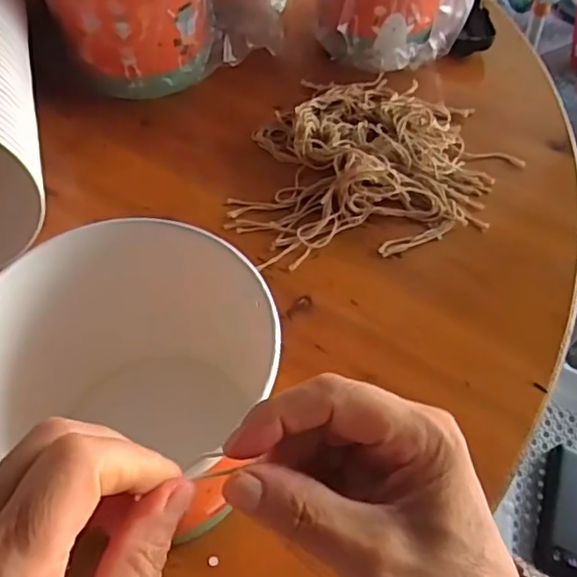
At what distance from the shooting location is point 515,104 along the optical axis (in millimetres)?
650

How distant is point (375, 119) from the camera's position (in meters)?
0.59

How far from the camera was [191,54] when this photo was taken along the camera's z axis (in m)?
0.62

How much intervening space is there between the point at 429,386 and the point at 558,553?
41.1 cm

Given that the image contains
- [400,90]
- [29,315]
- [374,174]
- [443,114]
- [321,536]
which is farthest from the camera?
[400,90]

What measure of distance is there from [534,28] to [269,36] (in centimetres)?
108.8

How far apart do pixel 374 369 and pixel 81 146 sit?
35.5 centimetres

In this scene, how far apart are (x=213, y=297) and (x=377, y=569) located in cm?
22.2

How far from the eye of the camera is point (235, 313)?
1.295 ft

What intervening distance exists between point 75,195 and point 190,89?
17.6cm

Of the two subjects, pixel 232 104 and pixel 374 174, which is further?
pixel 232 104

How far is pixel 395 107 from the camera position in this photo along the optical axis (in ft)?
1.96

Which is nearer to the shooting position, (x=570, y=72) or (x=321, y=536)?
(x=321, y=536)

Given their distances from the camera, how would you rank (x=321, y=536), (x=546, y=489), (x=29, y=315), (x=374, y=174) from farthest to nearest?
(x=546, y=489), (x=374, y=174), (x=29, y=315), (x=321, y=536)

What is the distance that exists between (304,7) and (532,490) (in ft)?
2.08

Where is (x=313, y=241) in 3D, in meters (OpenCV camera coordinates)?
(0.021, -0.039, 0.516)

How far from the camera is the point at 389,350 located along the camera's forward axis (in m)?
0.46

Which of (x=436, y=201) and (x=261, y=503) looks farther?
(x=436, y=201)

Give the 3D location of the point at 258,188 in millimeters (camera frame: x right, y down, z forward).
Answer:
(-27, -91, 562)

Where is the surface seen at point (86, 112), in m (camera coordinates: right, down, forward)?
(-0.203, -0.176, 0.624)

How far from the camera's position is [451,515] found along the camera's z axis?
20.1cm

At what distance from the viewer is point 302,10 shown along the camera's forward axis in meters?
0.69

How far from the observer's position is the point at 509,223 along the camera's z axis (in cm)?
52.8
